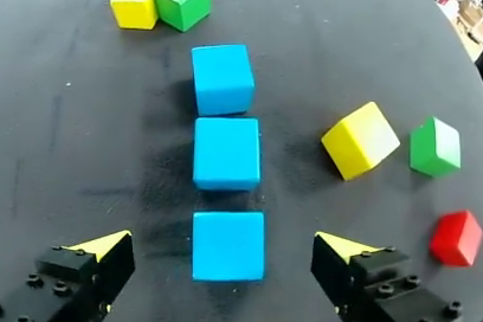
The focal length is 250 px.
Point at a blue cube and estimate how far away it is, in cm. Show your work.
Location: (225, 85)
Edges: (194, 82), (253, 76)
Apparent size = sqrt((253 - 194)^2 + (82 - 76)^2) = 59 px
Real size: about 3.1 cm
Depth = focal length * real size / apparent size = 250 * 3.1 / 59 = 13.1 cm
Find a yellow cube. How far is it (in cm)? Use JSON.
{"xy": [361, 139], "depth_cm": 11.5}
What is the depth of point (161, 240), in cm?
12.6
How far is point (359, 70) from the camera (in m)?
0.167
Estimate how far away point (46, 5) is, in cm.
19.3
